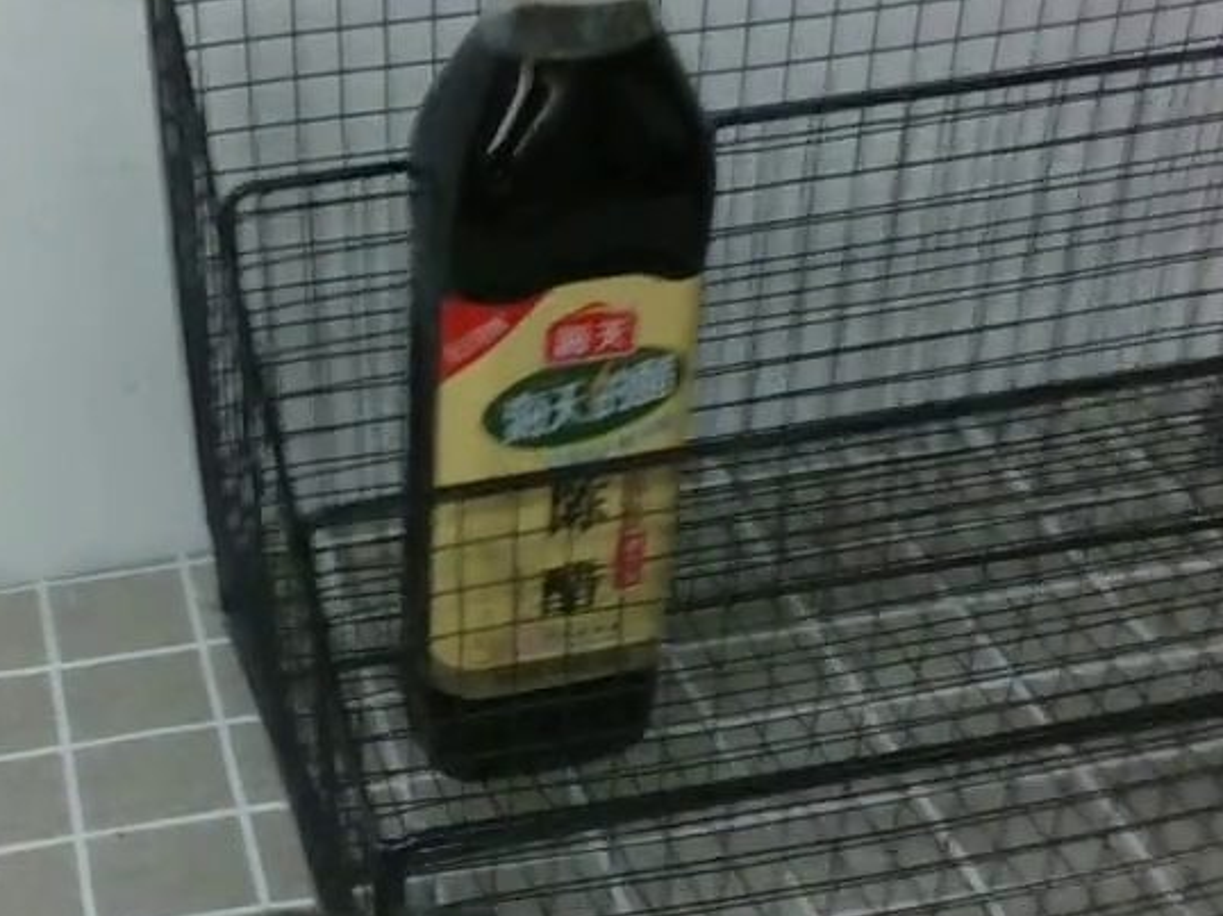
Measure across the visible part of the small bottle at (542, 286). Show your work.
Real span ≈ 6.5 cm
Edge pixels: (414, 284), (698, 289)
Apparent span = √((698 − 414)² + (289 − 284)²) = 284 px
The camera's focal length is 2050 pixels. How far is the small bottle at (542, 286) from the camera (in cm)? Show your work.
Depth = focal length × real span / apparent span = 2050 × 6.5 / 284 = 46.9 cm
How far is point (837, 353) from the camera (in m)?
0.689
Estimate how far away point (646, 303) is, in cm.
46.7
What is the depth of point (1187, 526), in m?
0.677
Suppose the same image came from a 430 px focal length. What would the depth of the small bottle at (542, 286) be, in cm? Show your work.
Depth = focal length × real span / apparent span = 430 × 6.5 / 284 = 9.8 cm
